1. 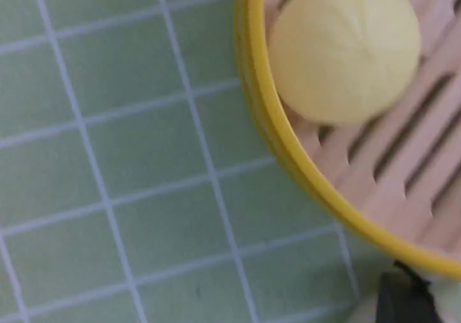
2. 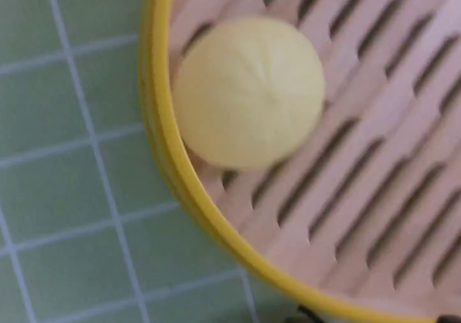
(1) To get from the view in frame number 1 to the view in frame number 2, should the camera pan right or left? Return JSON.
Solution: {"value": "right"}
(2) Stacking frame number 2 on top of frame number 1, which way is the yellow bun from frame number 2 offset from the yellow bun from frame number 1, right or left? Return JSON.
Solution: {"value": "left"}
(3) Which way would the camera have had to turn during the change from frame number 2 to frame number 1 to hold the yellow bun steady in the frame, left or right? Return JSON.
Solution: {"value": "right"}
